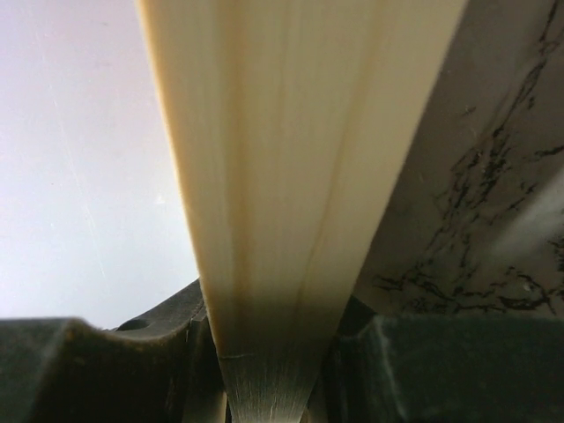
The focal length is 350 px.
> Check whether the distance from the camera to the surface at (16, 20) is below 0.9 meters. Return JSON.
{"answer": true}
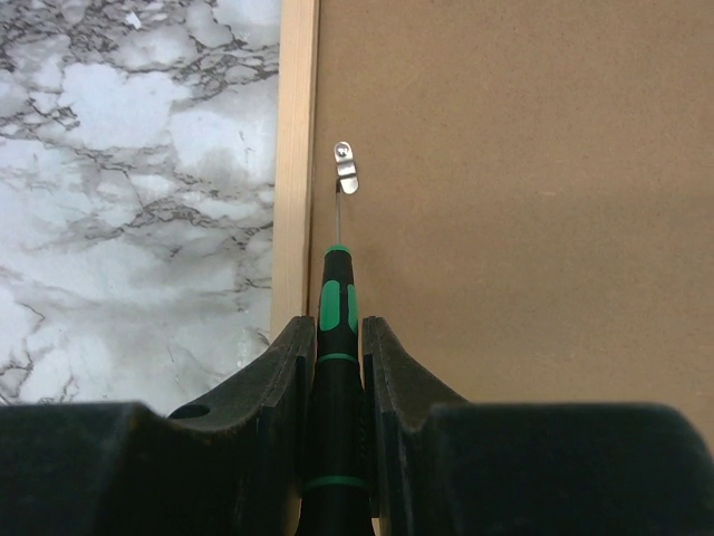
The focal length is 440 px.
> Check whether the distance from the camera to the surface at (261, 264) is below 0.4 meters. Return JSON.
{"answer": true}
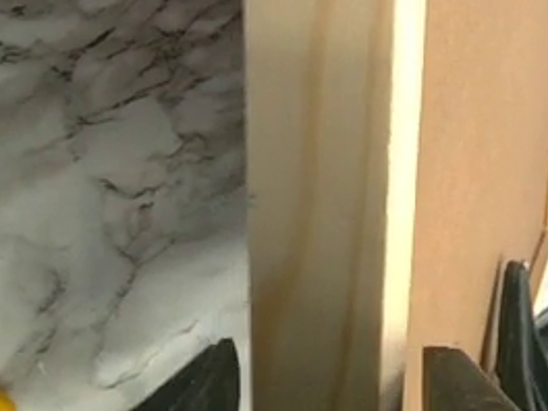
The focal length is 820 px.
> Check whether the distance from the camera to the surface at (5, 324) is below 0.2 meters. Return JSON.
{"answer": false}
